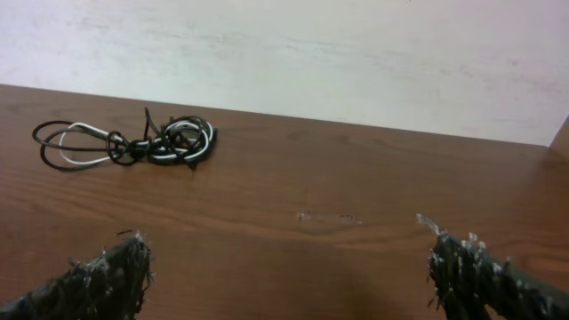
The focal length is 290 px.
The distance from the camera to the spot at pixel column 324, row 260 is 12 inches.
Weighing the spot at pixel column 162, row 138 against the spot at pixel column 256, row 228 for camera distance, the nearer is the spot at pixel column 256, row 228.
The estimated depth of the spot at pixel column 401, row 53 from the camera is 21 inches.
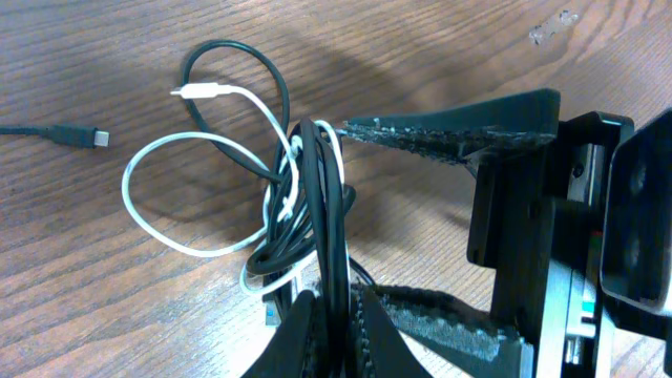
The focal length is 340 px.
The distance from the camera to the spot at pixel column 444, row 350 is 5 inches.
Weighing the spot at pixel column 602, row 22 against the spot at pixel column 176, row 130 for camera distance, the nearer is the spot at pixel column 176, row 130.
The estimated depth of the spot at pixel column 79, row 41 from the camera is 8 inches.
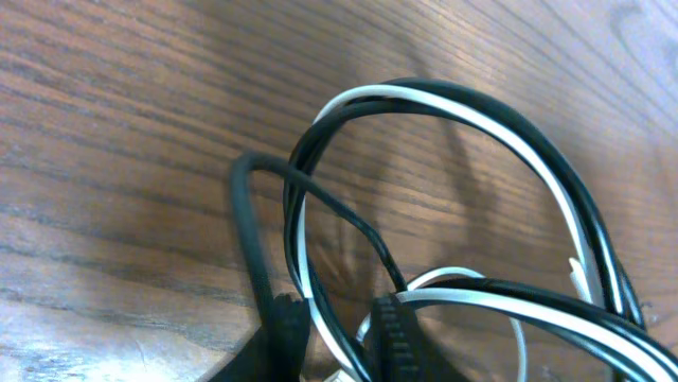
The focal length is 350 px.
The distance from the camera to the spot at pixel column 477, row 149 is 7 inches.
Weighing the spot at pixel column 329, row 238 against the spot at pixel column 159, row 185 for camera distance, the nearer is the spot at pixel column 159, row 185.
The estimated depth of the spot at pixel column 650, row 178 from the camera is 11 inches.
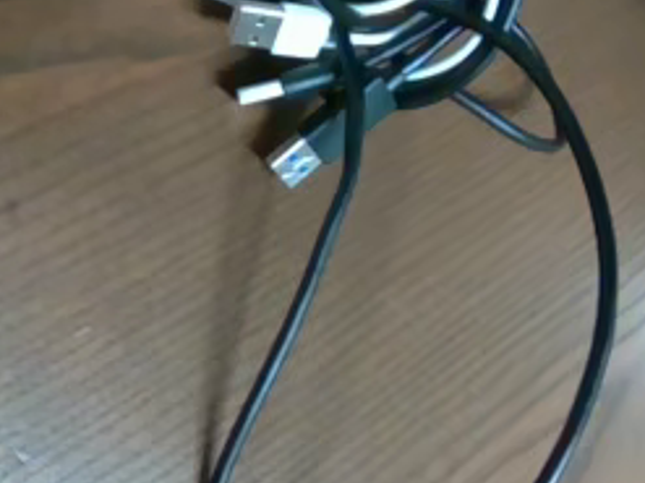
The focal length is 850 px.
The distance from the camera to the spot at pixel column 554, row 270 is 13 inches.
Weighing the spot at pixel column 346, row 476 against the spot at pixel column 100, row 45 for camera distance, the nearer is the spot at pixel column 100, row 45.
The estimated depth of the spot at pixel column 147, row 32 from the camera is 9 inches.
